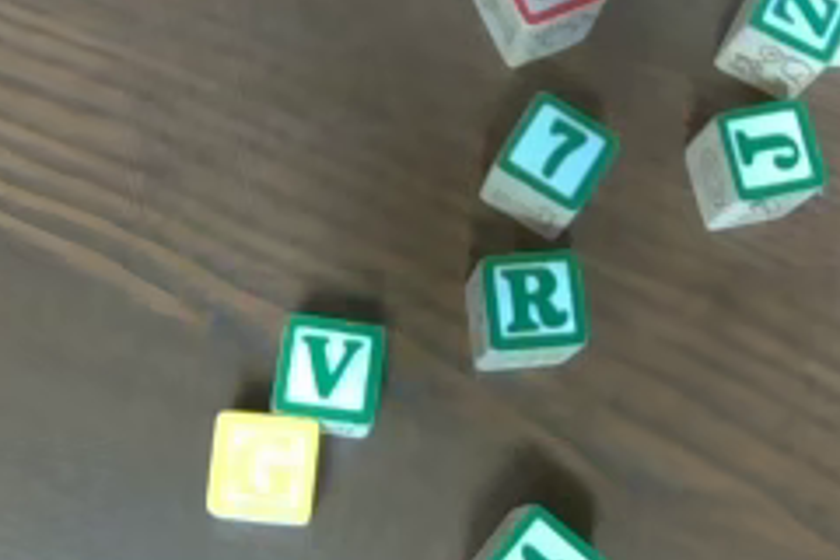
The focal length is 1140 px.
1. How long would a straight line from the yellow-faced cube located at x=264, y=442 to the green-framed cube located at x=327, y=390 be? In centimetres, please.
About 2.4 cm, straight-line.
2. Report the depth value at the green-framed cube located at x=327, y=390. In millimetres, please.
That's 335 mm.
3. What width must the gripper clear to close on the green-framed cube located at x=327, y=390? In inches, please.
Roughly 1.2 in.
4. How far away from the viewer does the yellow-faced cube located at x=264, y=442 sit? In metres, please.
0.332 m from the camera.
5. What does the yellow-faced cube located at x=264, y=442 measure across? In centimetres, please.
My estimate is 3.0 cm.
